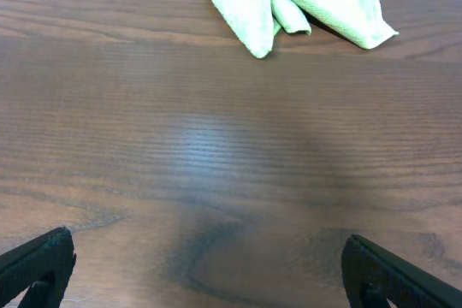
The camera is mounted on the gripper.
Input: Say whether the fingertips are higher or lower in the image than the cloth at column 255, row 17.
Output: In the image, the fingertips appear lower than the cloth at column 255, row 17.
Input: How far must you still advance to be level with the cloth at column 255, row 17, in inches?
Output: The gripper's remaining advance to be level with the cloth at column 255, row 17 is 8.7 in.
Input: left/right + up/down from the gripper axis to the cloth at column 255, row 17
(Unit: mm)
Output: In the gripper frame, pointing the fingers straight at the cloth at column 255, row 17 calls for a shift of 45 mm to the right and 79 mm up.
